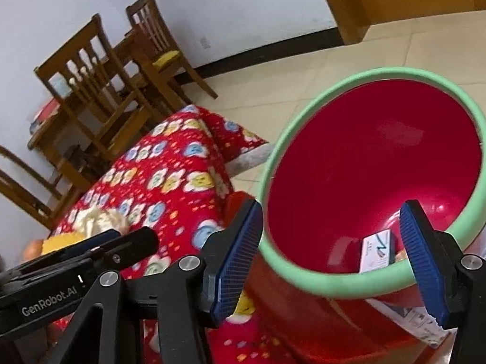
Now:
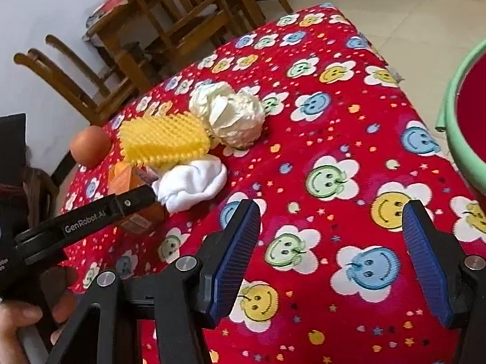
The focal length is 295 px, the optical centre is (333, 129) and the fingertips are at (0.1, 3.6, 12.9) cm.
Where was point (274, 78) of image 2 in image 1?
[141, 190]
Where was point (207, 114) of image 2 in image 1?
[85, 233]
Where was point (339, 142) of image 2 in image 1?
[162, 244]
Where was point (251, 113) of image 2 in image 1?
[112, 228]
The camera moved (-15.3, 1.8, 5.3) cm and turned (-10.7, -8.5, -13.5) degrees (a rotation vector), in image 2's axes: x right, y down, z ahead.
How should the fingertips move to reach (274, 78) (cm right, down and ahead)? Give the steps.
Match in image 1: (141, 190)
Lens distortion: too large to triangulate
Depth ≈ 32.6 cm
Right of the camera ≈ -6.7 cm
Down from the camera ≈ -5.8 cm
From the fingertips = (right, down, depth) − fingertips = (-6.7, -5.8, 32.6) − (0.1, 3.6, 12.9) = (-6.8, -9.4, 19.7) cm
Between the fingers? no
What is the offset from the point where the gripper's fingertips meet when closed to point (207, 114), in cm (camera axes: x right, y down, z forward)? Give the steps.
Match in image 1: (85, 233)
Lens distortion: too large to triangulate
Depth ≈ 22.2 cm
Right of the camera ≈ -10.2 cm
Down from the camera ≈ -1.2 cm
From the fingertips = (right, down, depth) − fingertips = (-10.2, -1.2, 22.2) − (0.1, 3.6, 12.9) = (-10.3, -4.8, 9.3) cm
Between the fingers? no
